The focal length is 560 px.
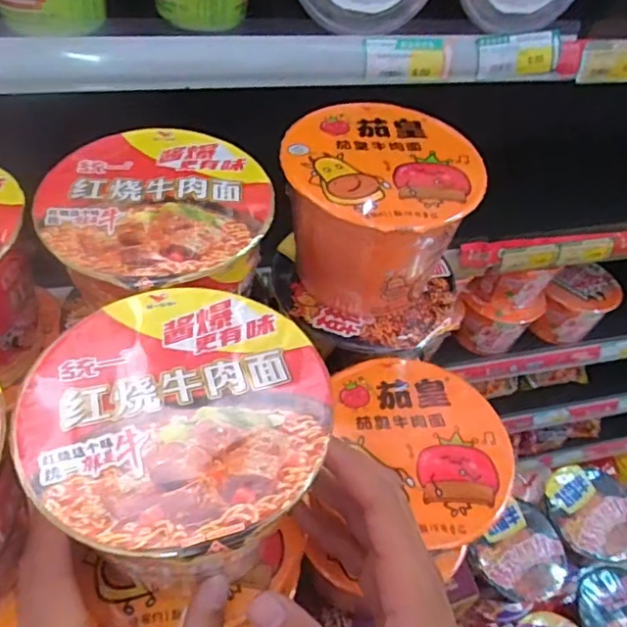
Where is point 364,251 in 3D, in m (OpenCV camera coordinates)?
(0.033, -0.040, 0.360)

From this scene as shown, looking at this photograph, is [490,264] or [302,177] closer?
[302,177]

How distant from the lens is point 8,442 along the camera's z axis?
0.737 ft

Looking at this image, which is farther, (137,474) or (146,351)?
(146,351)

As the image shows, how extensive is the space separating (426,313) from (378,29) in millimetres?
278

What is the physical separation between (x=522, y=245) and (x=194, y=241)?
575 millimetres

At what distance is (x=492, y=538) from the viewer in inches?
31.27

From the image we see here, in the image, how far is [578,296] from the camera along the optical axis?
37.17 inches

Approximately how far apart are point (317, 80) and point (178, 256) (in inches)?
12.22

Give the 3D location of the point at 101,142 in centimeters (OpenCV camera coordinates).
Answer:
(-13.7, -11.0, 36.0)

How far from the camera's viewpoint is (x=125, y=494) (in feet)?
0.71

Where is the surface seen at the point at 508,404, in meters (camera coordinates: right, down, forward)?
(0.463, 0.215, 1.332)

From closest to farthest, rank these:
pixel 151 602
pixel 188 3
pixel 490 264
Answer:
1. pixel 151 602
2. pixel 188 3
3. pixel 490 264

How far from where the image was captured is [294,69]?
1.764ft

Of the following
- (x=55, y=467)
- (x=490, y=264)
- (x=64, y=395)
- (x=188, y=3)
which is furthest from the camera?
(x=490, y=264)

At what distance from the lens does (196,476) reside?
0.23 meters

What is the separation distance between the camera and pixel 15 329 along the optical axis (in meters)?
0.34

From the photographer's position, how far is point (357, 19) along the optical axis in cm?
50.5

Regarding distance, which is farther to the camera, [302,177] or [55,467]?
[302,177]

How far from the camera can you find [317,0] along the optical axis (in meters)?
0.49

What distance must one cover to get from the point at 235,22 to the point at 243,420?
0.41 m

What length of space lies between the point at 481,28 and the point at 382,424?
396 mm

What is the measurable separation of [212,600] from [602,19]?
2.737 ft
